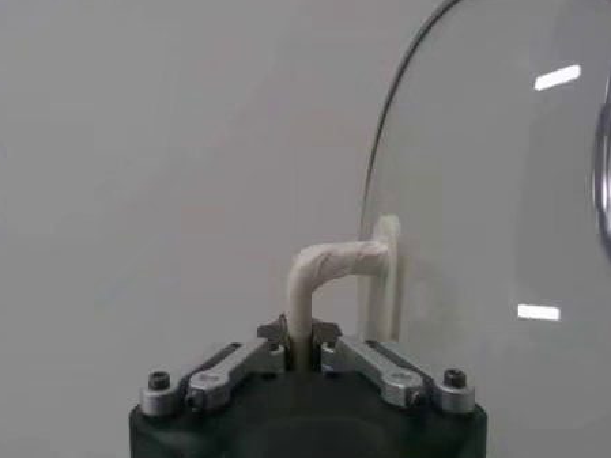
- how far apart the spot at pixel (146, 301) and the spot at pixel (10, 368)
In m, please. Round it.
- approx. 0.18 meters
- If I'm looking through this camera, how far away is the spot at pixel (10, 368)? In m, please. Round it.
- approx. 0.49 meters
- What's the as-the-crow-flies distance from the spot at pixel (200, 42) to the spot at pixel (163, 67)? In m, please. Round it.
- approx. 0.05 meters
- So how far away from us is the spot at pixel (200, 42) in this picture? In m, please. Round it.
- approx. 0.52 meters
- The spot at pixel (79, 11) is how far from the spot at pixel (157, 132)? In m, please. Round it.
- approx. 0.19 meters
